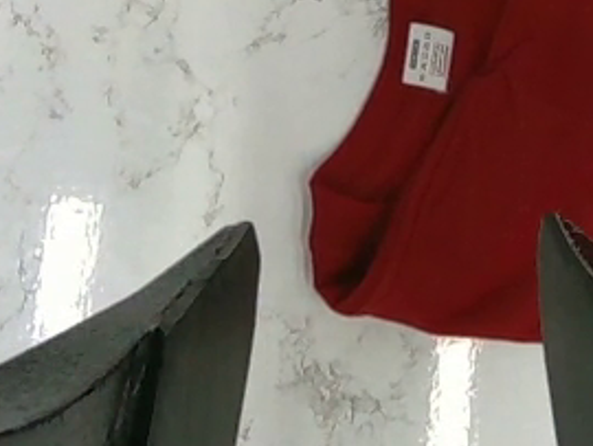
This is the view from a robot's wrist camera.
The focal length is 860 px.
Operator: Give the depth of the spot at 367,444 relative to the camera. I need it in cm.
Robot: 34.8
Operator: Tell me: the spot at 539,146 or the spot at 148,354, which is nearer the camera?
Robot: spot at 148,354
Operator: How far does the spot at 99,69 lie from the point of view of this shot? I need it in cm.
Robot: 33.9
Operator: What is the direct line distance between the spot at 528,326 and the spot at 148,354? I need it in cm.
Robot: 27.9
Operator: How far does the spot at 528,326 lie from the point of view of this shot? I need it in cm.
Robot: 34.8
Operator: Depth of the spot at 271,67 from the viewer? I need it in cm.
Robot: 34.6
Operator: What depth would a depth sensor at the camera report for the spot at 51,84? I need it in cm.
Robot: 33.7
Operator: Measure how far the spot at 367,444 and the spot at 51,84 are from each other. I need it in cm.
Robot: 18.6
